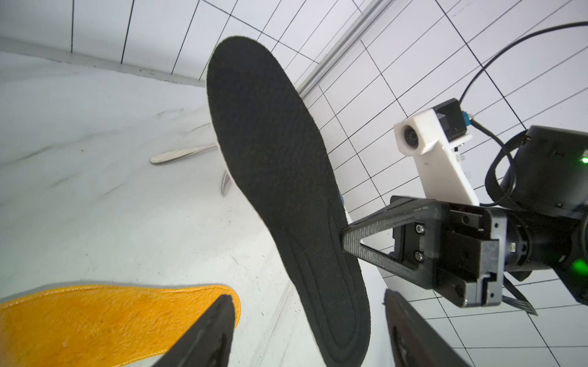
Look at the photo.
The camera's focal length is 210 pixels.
how much to nudge the hand left or right for the black insole
In centimeters, please. Answer in JSON. Count right as positive.
Answer: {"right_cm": -1.0}
As viewed from the wrist camera, by how much is the black insole above or below the gripper's line? In centimeters, please. Answer in JSON. Count up as positive.
Answer: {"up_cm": 3.1}
Along the direction of approach, how far does the black insole lie ahead of the tips? In centimeters, please. Answer in JSON.
Answer: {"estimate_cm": 4.2}
